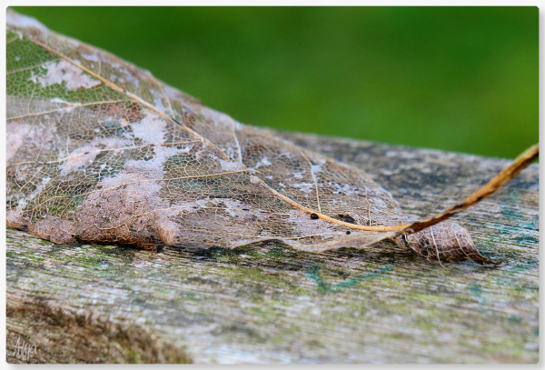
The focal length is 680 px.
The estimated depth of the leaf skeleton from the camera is 3.8 inches.
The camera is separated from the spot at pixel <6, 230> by 3.7 inches.
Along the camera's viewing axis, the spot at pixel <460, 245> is 3.4 inches out.
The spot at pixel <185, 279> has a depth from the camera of 3.3 inches.
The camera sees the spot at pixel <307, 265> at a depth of 3.4 inches.
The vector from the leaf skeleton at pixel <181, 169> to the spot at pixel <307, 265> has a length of 0.9 inches.
